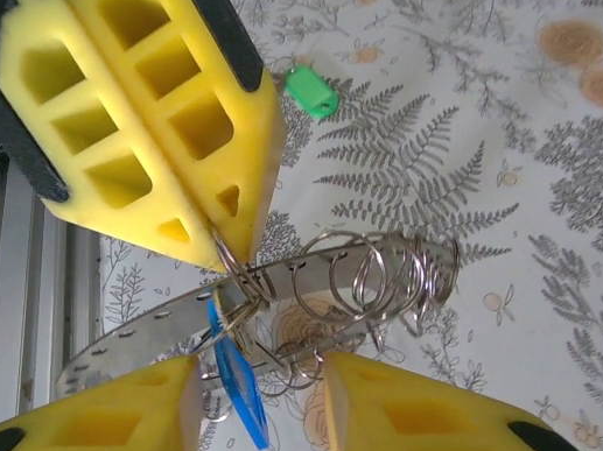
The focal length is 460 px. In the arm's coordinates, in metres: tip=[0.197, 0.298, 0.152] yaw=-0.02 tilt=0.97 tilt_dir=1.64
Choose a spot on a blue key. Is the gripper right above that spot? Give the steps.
Blue key: at (237, 383)
Where the gripper would land: (299, 424)
Error right in the picture ≈ -0.006 m
Error up in the picture ≈ 0.000 m
Picture right, in the arm's axes = (cos(yaw), sin(yaw)) = (cos(-0.02), sin(-0.02)) = (1.000, -0.020)
Picture up, in the arm's axes = (-sin(yaw), cos(yaw)) = (0.020, 1.000)
Move = error right * picture right + error up * picture up = -0.006 * (1.000, -0.020) + 0.000 * (0.020, 1.000) = (-0.006, 0.000) m
Goal = tip + move = (0.197, 0.298) + (-0.006, 0.000) = (0.191, 0.298) m
Distance to move = sqrt((-0.006)^2 + 0.000^2) = 0.006 m
Lined up (within 0.02 m)? 0.006 < 0.02, so yes
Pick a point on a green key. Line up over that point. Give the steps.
Green key: at (313, 92)
Where the gripper would land: (299, 424)
Error right in the picture ≈ 0.021 m
Error up in the picture ≈ 0.196 m
Picture right, in the arm's axes = (cos(yaw), sin(yaw)) = (cos(-0.02), sin(-0.02)) = (1.000, -0.020)
Picture up, in the arm's axes = (-sin(yaw), cos(yaw)) = (0.020, 1.000)
Move = error right * picture right + error up * picture up = 0.021 * (1.000, -0.020) + 0.196 * (0.020, 1.000) = (0.025, 0.196) m
Goal = tip + move = (0.197, 0.298) + (0.025, 0.196) = (0.222, 0.494) m
Distance to move = sqrt(0.025^2 + 0.196^2) = 0.198 m
Lined up before moving (within 0.02 m)? 0.198 >= 0.02, so no
